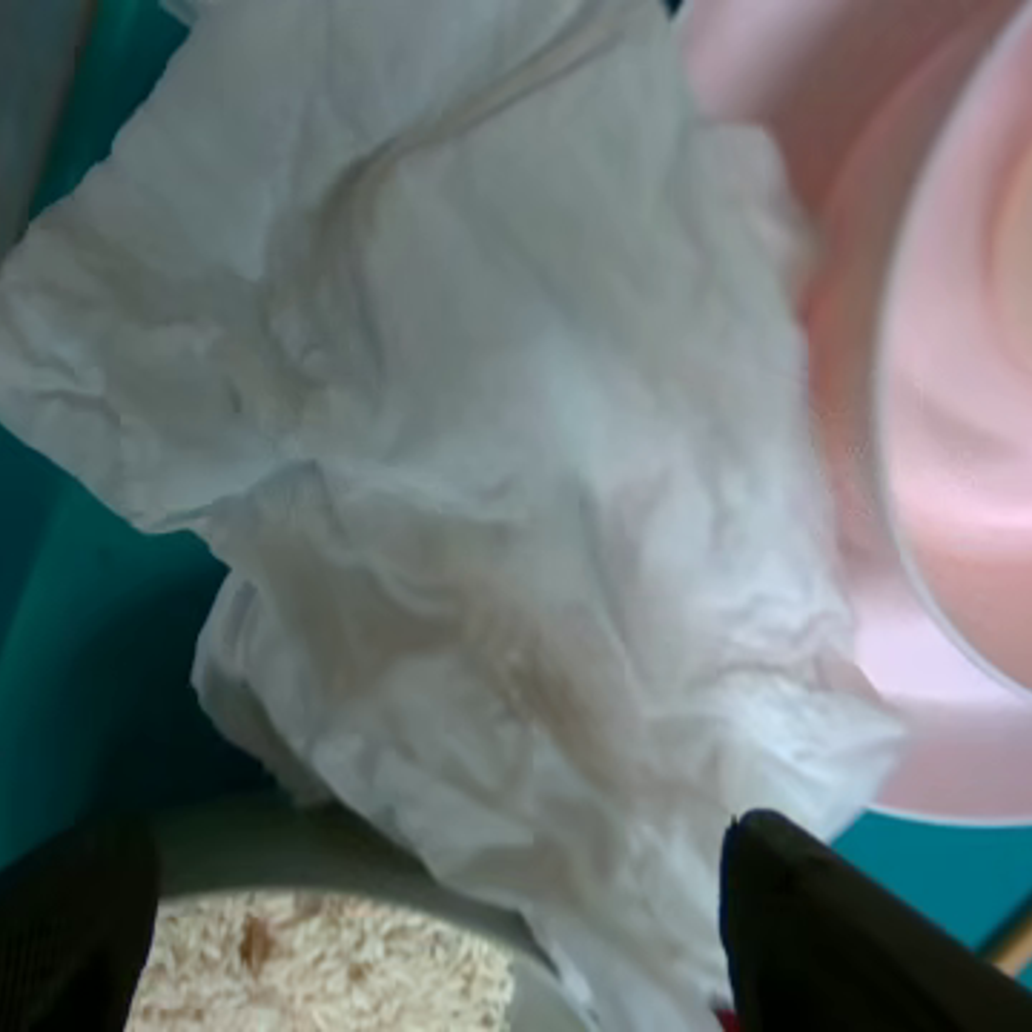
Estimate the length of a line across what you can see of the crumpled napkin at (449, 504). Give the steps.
Physical size: about 12.1 cm
Edges: (258, 755), (738, 129)
Size in the image = sqrt((738 - 258)^2 + (755 - 129)^2) = 789 px
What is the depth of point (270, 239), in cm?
13.1
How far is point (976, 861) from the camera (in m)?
0.21
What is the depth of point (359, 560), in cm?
13.1
